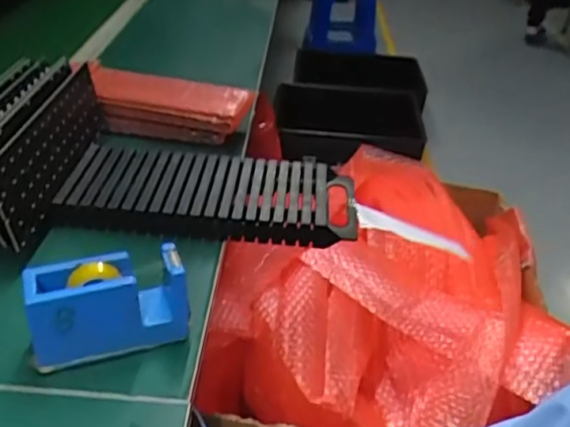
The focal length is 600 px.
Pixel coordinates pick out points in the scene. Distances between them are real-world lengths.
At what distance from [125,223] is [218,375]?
0.858ft

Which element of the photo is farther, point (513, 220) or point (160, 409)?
point (513, 220)

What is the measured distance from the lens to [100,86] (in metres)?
0.912

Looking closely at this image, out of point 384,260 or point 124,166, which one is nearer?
point 124,166

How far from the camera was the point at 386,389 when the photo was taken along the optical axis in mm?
813

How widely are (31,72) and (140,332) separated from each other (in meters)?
0.409

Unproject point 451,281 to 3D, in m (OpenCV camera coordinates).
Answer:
(0.254, 0.104, 0.913)

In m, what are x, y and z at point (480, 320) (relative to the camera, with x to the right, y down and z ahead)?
(0.262, 0.144, 0.801)

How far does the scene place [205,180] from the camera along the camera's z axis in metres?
0.730

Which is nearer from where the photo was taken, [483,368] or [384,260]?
[483,368]

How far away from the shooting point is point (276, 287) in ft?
2.880

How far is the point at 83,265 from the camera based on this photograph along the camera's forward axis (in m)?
0.495

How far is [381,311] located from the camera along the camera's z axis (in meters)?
0.832

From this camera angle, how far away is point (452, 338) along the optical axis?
779 millimetres

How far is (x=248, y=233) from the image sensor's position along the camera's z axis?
2.151 feet

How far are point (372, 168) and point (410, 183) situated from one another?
0.249 feet

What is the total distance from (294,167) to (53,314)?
37.3 cm

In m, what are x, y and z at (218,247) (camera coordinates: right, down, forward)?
(-0.073, 0.038, 0.663)

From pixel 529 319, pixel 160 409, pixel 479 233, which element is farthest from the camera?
pixel 479 233

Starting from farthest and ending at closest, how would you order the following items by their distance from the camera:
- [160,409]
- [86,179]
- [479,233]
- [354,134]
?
[354,134]
[479,233]
[86,179]
[160,409]

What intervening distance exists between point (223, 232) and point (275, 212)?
0.060 meters

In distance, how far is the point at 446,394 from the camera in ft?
2.296

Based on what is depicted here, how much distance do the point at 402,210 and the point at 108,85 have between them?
1.812 ft
